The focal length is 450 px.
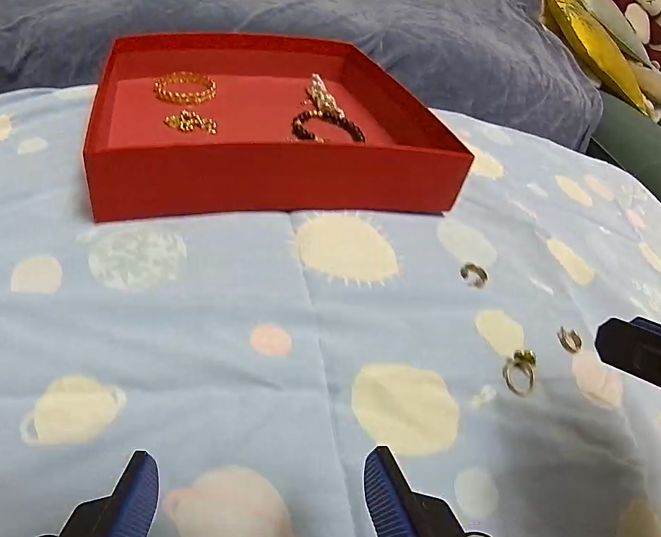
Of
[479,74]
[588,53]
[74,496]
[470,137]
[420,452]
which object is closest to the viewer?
[74,496]

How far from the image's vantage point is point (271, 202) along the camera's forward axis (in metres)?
0.266

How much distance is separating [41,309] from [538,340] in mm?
279

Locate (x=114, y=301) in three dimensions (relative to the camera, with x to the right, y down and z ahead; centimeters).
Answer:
(-10.2, 1.3, 19.6)

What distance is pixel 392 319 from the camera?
23.3 cm

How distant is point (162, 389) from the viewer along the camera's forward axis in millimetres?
170

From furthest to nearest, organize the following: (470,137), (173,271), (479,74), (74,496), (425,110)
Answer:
(479,74)
(470,137)
(425,110)
(173,271)
(74,496)

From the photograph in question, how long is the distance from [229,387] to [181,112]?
0.839 feet

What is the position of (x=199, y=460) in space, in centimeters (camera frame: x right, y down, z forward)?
(-4.9, 7.2, 15.3)

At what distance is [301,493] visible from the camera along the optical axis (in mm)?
154

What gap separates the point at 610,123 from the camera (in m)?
1.071

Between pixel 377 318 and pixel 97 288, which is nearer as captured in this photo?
pixel 97 288

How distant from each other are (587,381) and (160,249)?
266 millimetres

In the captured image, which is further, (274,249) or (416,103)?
(416,103)

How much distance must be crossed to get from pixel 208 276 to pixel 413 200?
0.150 m

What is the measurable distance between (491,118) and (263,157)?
905 mm

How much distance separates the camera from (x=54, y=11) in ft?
2.069

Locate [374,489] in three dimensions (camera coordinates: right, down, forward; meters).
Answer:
(0.013, 0.059, 0.110)

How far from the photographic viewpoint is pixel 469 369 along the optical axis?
0.223m

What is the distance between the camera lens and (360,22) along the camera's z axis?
2.752ft

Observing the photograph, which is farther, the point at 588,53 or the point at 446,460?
the point at 588,53

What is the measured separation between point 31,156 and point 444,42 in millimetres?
896

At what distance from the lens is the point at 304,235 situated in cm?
26.4
